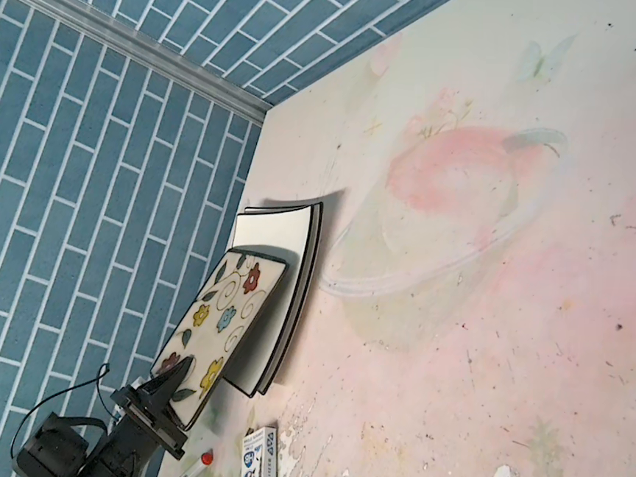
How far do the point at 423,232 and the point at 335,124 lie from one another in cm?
25.4

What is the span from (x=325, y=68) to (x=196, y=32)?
0.209 meters

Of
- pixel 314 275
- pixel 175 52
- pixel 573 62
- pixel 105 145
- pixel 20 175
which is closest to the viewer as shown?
pixel 573 62

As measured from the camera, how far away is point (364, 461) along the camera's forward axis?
432 millimetres

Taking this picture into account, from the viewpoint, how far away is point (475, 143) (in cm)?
46.4

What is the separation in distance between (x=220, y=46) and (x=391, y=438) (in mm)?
619

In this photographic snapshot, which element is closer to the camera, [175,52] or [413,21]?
[413,21]

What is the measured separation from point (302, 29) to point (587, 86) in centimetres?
41.7

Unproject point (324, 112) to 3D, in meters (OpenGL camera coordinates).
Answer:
(0.002, 0.162, -0.716)

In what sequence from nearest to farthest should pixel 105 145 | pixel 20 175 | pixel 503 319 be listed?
pixel 503 319 → pixel 20 175 → pixel 105 145

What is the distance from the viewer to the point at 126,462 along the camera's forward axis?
522 mm

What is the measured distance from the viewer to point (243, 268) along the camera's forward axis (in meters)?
0.648

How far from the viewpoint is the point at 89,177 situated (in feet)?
2.543

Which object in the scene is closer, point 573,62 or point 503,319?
point 503,319

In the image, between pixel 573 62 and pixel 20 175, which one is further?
pixel 20 175

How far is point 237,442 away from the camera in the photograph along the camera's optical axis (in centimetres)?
60.3

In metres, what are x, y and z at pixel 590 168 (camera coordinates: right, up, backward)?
(0.171, 0.042, -0.372)

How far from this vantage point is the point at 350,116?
649 millimetres

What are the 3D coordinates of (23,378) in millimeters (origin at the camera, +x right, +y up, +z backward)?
(-463, -208, -700)

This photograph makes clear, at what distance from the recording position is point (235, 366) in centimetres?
60.6

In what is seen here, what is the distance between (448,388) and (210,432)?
391 mm

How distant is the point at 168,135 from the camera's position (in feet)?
2.814

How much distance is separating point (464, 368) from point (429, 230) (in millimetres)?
123
